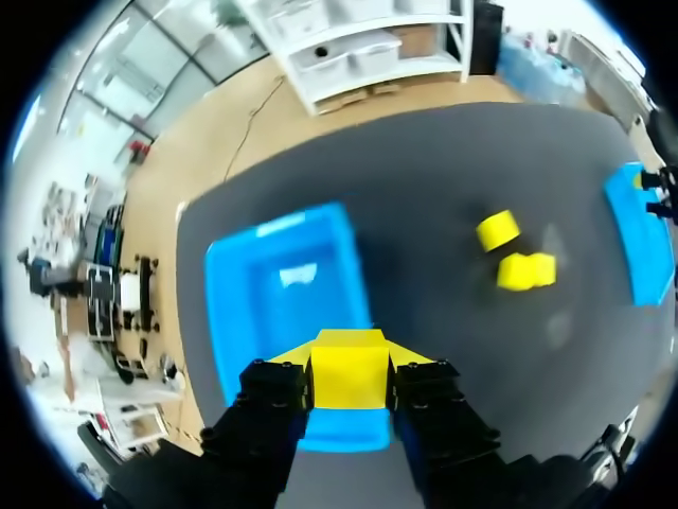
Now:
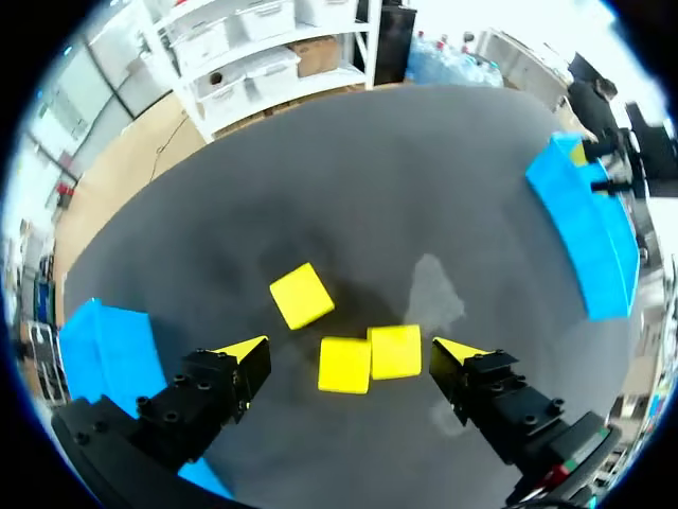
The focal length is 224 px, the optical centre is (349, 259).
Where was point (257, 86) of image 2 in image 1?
[360, 63]
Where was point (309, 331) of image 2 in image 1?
[488, 255]
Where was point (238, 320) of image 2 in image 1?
[443, 243]
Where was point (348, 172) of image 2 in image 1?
[504, 163]
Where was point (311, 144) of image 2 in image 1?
[479, 138]
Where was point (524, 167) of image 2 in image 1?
[602, 181]
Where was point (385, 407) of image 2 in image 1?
[521, 314]
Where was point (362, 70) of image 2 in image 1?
[458, 59]
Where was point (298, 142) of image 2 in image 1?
[469, 133]
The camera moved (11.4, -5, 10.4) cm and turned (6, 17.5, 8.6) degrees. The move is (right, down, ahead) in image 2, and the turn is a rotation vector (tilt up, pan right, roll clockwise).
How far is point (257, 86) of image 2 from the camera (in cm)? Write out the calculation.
Same point in image 1: (360, 63)
Lens distortion: too large to triangulate
Estimated depth ≈ 87.5 cm
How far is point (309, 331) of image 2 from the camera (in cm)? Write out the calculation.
Same point in image 1: (488, 255)
Lens distortion: too large to triangulate
Estimated depth ≈ 15.6 cm
